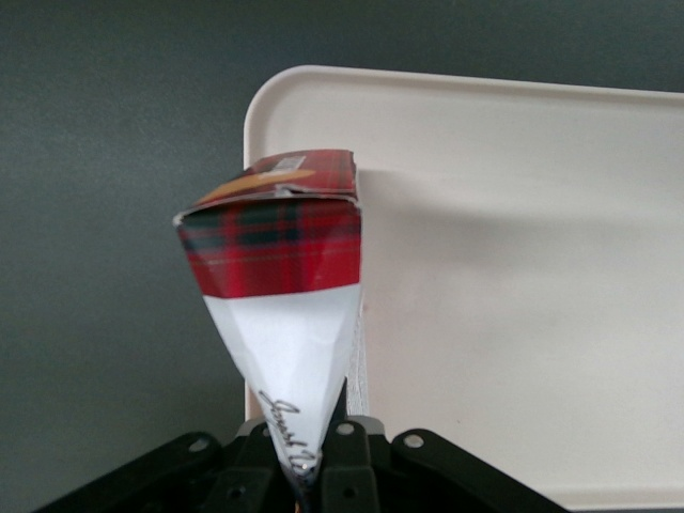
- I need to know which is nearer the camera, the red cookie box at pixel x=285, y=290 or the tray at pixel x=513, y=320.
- The red cookie box.
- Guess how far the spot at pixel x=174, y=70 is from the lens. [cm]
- 20.9 centimeters.
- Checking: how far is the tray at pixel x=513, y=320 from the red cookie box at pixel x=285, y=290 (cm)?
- 20.1 centimeters.
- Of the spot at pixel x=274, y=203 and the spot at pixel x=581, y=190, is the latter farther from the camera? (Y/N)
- Y.
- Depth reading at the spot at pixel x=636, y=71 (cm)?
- 22.8 centimeters.
